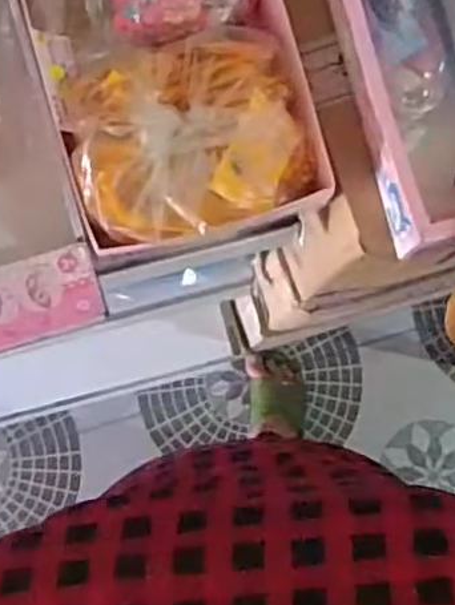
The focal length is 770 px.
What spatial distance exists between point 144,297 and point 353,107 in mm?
336

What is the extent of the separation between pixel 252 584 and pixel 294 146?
12.80 inches

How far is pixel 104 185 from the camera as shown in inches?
18.49

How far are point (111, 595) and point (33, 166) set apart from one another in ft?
1.126

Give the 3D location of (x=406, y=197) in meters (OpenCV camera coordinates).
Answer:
(0.112, -0.066, 0.484)

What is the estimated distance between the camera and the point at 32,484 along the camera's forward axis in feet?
4.096

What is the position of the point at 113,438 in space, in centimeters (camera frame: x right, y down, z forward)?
(-19.1, 22.7, 127.0)

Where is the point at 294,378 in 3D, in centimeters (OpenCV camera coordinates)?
(11.2, 12.9, 129.5)

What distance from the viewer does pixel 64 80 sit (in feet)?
1.675

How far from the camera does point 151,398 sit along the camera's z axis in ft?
4.186

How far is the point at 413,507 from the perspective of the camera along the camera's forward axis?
283 mm

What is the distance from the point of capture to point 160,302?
79.8cm

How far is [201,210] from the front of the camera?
489 millimetres

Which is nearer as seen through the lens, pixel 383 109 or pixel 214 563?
pixel 214 563

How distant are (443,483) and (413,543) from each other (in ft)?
3.647

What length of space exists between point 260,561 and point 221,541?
0.055ft

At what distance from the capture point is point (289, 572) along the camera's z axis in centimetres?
26.7

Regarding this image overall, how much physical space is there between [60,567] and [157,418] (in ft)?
3.300

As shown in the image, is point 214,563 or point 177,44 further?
point 177,44

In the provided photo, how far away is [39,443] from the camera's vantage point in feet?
4.108

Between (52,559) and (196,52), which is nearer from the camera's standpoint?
(52,559)
